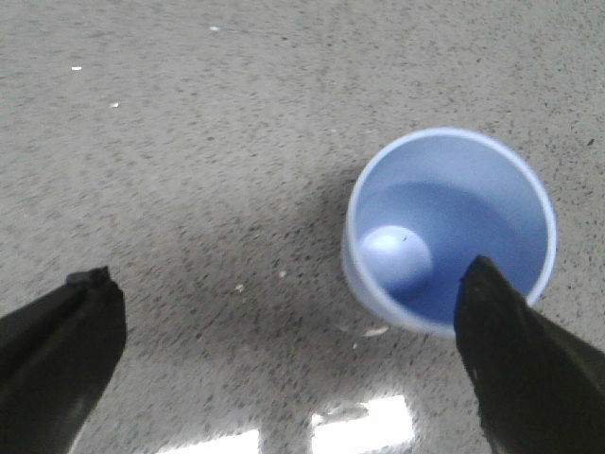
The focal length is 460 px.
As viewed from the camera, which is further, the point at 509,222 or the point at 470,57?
the point at 470,57

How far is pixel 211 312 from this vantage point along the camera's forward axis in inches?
10.49

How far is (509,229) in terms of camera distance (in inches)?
7.78

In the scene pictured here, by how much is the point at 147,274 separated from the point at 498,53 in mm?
271

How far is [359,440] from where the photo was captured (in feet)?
0.821

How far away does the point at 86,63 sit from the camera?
0.308 meters

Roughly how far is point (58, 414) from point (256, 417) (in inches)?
7.60

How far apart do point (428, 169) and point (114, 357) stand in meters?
0.158

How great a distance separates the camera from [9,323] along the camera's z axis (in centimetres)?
7.2

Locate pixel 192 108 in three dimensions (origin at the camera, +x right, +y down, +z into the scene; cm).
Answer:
(-7.2, -6.3, 30.2)

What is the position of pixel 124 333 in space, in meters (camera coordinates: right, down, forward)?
(-0.038, 0.027, 0.098)

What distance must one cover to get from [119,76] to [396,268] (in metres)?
0.217

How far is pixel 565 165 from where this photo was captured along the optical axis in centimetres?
29.7

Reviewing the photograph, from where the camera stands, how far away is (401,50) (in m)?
0.318

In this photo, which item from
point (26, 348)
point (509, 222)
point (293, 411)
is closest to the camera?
point (26, 348)

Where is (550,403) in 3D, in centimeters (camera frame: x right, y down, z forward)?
(3.8, 3.1, 7.2)

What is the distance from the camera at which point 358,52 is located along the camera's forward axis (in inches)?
12.47

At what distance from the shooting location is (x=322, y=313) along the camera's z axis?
26.8 centimetres

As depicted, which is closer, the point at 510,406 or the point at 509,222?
the point at 510,406

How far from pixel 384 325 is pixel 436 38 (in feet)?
0.648

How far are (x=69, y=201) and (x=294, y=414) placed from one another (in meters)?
0.181

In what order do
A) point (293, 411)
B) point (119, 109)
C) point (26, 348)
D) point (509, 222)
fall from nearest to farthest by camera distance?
point (26, 348)
point (509, 222)
point (293, 411)
point (119, 109)

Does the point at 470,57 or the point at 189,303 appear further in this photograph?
the point at 470,57
